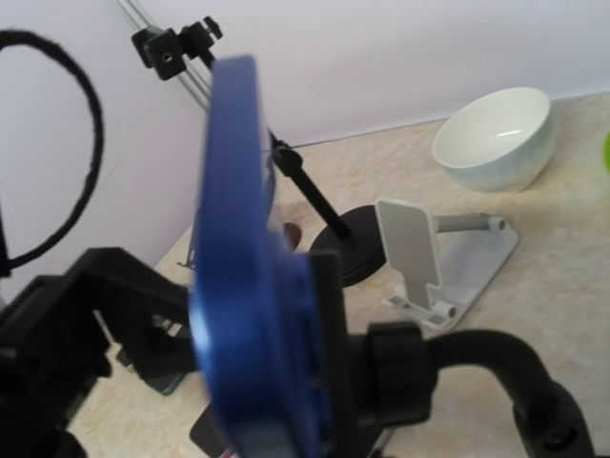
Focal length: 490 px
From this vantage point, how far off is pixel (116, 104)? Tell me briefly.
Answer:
Pixel (116, 104) has a depth from the camera of 88.5 cm.
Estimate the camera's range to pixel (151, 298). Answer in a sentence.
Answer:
From where the picture was taken, pixel (151, 298) is about 19.6 cm away.
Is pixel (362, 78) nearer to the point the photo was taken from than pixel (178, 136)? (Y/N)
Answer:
Y.
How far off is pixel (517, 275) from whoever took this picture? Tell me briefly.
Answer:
The camera depth at pixel (517, 275) is 36.8 cm.
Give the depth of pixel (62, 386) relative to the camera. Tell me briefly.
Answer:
The distance from the camera to pixel (62, 386) is 18.8 cm.
